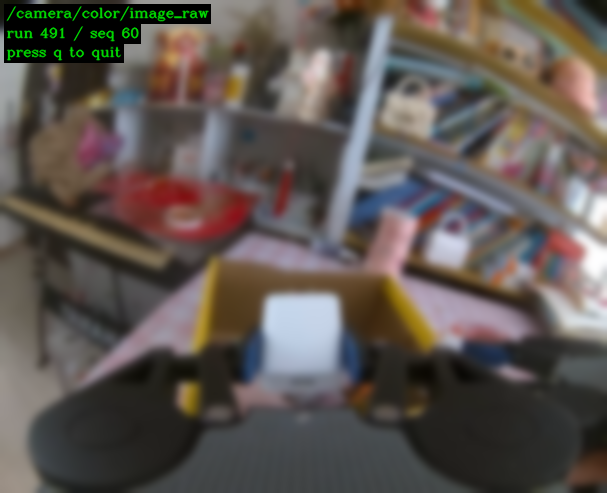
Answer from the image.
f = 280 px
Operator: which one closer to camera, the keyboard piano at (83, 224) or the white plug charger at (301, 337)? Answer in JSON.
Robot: {"value": "white plug charger"}
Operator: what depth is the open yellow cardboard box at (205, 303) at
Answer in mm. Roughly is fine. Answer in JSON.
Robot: {"value_mm": 245}
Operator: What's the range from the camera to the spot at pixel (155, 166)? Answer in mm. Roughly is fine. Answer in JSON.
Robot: {"value_mm": 906}
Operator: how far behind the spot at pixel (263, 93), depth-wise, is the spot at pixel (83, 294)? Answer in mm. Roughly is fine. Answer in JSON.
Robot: {"value_mm": 257}
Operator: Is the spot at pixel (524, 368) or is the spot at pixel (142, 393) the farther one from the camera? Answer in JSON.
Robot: {"value": "spot at pixel (524, 368)"}
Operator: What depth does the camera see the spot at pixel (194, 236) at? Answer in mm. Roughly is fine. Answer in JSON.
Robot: {"value_mm": 512}
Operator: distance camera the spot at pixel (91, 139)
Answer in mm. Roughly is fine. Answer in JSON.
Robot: {"value_mm": 676}
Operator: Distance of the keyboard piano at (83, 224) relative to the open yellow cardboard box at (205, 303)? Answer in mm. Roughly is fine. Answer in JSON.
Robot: {"value_mm": 535}
